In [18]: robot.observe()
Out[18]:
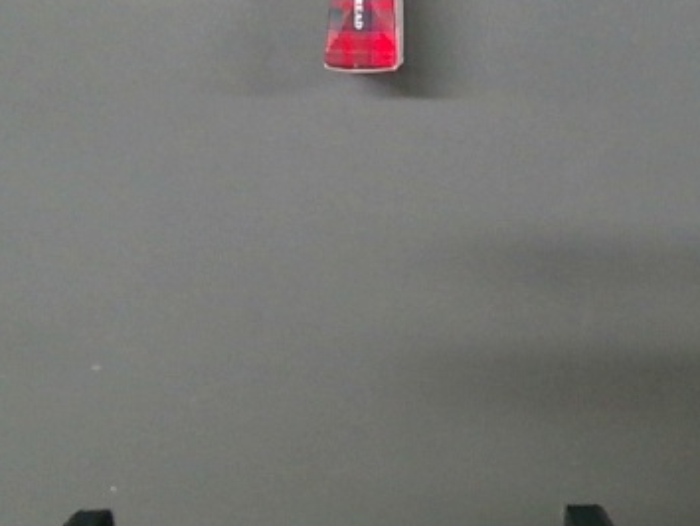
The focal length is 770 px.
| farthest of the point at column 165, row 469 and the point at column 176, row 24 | the point at column 165, row 469 |
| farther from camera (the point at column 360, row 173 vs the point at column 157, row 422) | the point at column 157, row 422 |
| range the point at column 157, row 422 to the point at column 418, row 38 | 36.7 centimetres |
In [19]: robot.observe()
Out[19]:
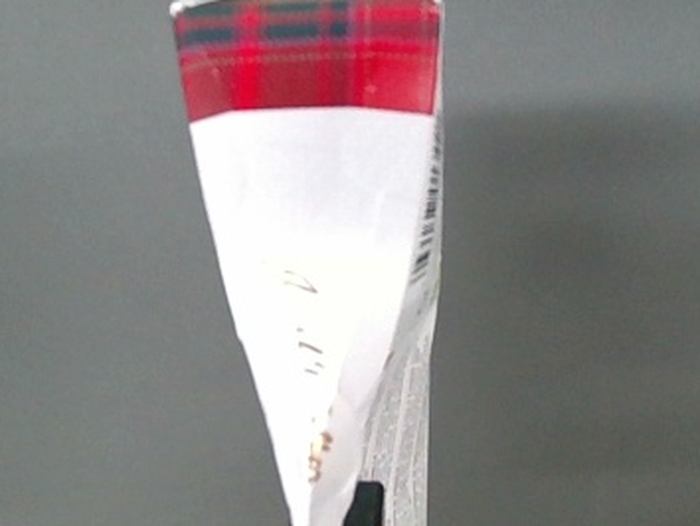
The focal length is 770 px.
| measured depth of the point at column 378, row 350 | 12.6 centimetres |
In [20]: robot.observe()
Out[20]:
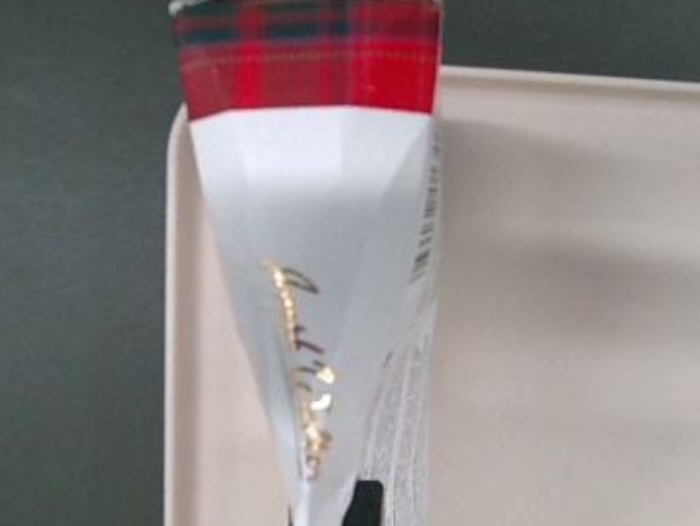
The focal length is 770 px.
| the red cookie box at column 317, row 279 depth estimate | 12.2 centimetres |
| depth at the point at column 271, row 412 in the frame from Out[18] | 61.6 centimetres |
